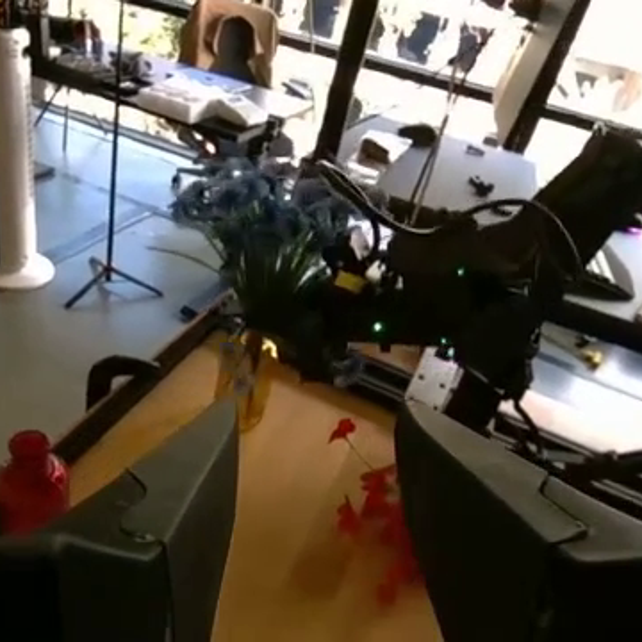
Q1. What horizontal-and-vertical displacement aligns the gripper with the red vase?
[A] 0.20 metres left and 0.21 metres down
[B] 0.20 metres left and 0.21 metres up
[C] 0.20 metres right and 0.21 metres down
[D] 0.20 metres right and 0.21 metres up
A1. [A] 0.20 metres left and 0.21 metres down

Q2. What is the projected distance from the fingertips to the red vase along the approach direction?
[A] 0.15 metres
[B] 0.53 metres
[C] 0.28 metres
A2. [C] 0.28 metres

